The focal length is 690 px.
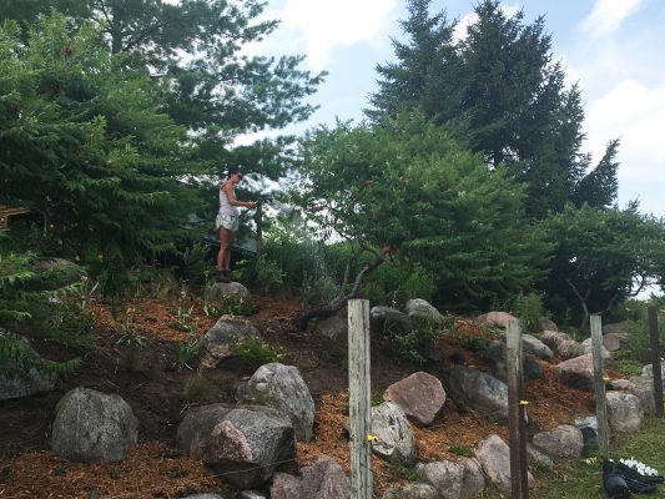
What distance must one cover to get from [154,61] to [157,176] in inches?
383

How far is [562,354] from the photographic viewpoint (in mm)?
14573

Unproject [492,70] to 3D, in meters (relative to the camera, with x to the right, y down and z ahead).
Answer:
(6.20, -6.95, 27.03)

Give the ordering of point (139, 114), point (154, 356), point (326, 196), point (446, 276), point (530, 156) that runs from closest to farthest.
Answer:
1. point (139, 114)
2. point (154, 356)
3. point (326, 196)
4. point (446, 276)
5. point (530, 156)

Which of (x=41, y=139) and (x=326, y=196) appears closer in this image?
(x=41, y=139)

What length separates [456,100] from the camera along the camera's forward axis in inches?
1017

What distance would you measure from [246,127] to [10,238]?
9565 millimetres

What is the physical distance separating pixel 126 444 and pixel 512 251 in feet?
39.7

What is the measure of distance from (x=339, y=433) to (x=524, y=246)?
376 inches

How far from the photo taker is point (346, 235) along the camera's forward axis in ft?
35.2

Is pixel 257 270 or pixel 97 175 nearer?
pixel 97 175

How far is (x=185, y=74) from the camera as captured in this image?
1398cm

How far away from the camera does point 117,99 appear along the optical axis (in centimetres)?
570

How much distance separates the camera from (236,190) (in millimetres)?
13736

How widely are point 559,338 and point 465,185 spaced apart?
5.60 metres

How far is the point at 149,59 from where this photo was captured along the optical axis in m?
14.9

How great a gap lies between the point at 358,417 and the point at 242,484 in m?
1.30

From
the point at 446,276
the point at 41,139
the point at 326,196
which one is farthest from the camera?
the point at 446,276

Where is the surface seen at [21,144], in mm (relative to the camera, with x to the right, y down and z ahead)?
(-2151, -730, 4784)

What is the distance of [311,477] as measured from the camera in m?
6.30

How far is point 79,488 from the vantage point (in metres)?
5.26

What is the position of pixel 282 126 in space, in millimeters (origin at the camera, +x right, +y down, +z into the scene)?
(-1058, -2605, 14707)

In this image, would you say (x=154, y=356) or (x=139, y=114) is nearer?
(x=139, y=114)
